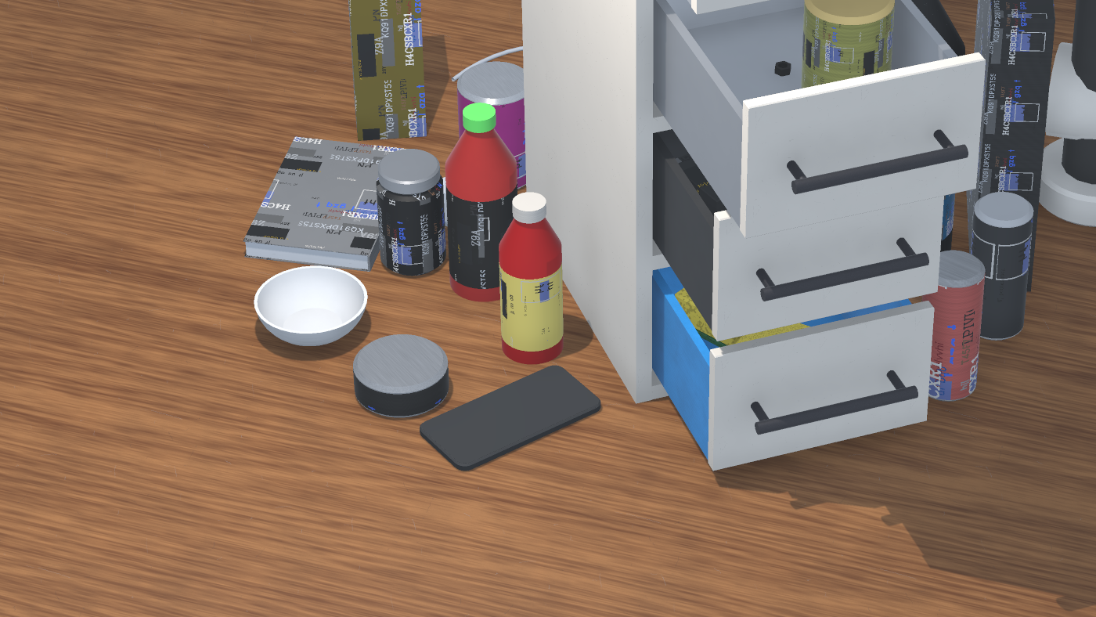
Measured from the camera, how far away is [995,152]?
295.3cm

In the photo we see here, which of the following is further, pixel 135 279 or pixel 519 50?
pixel 519 50

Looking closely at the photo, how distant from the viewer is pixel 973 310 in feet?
9.371

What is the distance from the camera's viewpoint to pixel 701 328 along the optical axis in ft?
9.707

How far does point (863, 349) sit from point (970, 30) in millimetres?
719

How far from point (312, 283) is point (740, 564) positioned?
53.7 centimetres

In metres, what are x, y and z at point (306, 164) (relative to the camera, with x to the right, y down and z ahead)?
(-0.236, -0.141, 3.198)

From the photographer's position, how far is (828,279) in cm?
268.4

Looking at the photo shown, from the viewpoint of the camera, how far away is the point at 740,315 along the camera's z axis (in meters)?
2.720

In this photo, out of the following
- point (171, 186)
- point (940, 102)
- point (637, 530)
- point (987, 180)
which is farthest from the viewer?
point (171, 186)

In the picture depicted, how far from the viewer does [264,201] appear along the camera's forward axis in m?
3.149

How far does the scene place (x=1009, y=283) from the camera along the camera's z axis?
2.943 meters

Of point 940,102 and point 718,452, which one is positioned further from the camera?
point 718,452

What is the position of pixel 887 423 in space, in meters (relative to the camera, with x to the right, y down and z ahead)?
(0.296, 0.101, 2.853)

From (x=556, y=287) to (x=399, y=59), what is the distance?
1.285ft

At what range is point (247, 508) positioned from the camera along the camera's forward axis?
2.812 metres

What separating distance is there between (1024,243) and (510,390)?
1.568ft
